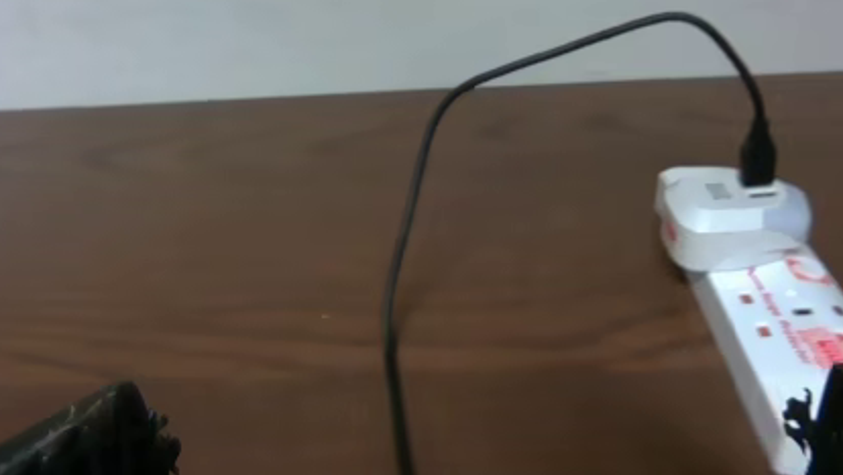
left or right to line up w/ the white adapter @ 729,225?
right

Along the gripper's forward direction, how far do the fingertips have left to the white adapter @ 729,225? A rough figure will do. Write numbers in words.
twenty-two centimetres

